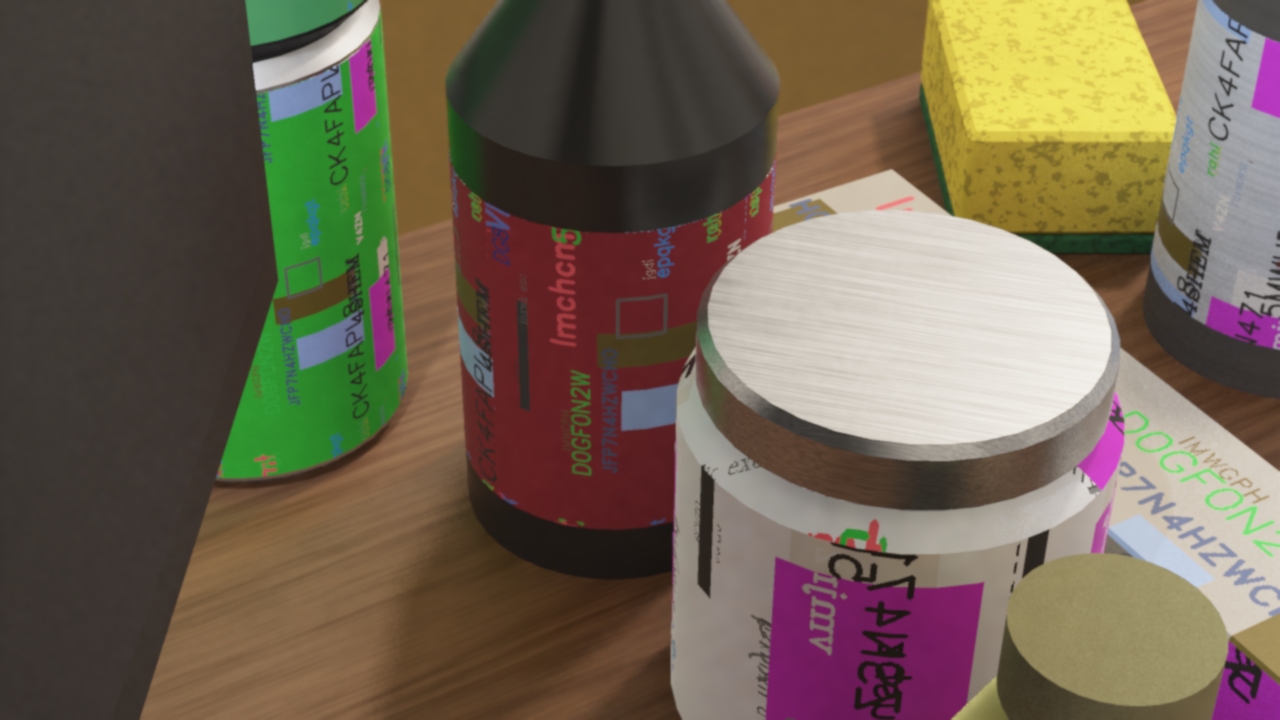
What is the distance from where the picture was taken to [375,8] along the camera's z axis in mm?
453

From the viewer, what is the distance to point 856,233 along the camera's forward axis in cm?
40.0

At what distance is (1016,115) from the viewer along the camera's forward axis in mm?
554

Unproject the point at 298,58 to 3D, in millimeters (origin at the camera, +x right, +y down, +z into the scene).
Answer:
(-71, -63, 430)

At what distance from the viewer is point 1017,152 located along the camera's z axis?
54.9 centimetres

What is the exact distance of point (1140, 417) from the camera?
451 mm

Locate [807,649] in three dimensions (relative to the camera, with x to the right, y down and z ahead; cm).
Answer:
(3.0, 5.2, 37.5)

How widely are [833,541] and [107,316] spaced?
15.2cm

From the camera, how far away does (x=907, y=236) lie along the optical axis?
0.399 m

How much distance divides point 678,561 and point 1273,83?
185 millimetres

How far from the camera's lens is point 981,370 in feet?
1.198

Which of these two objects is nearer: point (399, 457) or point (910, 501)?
point (910, 501)

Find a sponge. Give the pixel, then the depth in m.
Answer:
(1047, 121), 0.552 m

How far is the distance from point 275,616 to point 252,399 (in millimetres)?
51

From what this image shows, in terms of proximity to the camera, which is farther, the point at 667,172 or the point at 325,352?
the point at 325,352

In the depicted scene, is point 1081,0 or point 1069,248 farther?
point 1081,0

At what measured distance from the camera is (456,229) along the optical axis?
43.6 cm

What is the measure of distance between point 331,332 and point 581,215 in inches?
3.50
